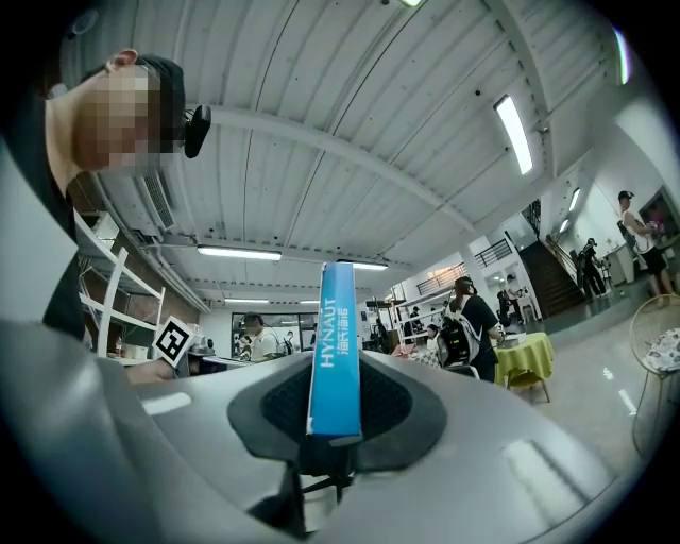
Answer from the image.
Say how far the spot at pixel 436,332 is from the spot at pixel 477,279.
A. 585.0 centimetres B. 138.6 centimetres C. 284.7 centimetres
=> B.
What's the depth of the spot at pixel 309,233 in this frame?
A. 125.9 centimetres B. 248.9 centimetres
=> B.
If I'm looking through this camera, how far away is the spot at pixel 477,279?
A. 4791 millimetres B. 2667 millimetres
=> B.
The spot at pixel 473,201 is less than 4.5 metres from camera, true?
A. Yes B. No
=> A.
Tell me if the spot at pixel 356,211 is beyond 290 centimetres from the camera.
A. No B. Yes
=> A.
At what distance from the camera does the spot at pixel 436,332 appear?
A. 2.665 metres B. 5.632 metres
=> A.
